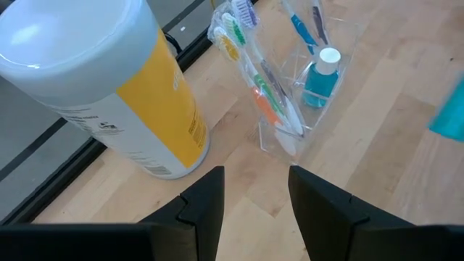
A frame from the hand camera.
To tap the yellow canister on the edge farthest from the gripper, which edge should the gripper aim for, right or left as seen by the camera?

left

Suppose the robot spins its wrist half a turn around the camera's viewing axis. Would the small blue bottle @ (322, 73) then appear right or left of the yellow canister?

left

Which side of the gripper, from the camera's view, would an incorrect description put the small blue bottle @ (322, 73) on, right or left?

left

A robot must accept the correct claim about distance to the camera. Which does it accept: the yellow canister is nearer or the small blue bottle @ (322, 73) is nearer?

the yellow canister is nearer

